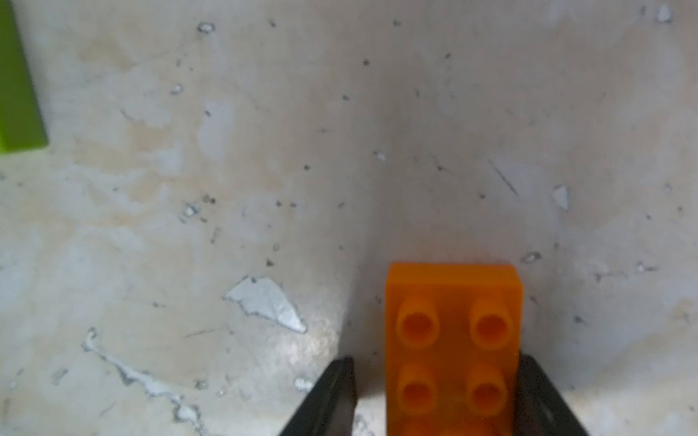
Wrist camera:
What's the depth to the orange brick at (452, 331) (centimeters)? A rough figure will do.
Approximately 8 centimeters.
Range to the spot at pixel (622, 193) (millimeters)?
Approximately 69 millimeters.
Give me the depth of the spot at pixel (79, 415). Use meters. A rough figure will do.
Approximately 0.11 meters.
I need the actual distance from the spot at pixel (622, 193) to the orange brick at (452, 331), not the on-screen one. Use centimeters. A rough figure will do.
Approximately 5 centimeters.
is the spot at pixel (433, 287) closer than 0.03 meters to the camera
No.
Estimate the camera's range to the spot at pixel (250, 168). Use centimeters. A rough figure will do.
Approximately 8 centimeters.
